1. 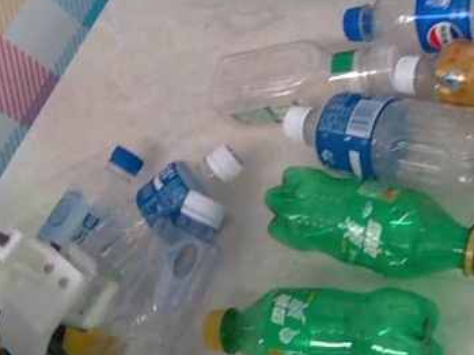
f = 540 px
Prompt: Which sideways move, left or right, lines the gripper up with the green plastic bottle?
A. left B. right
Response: B

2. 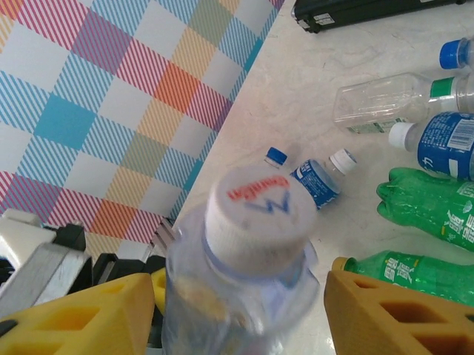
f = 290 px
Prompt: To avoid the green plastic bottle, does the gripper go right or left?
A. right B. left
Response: B

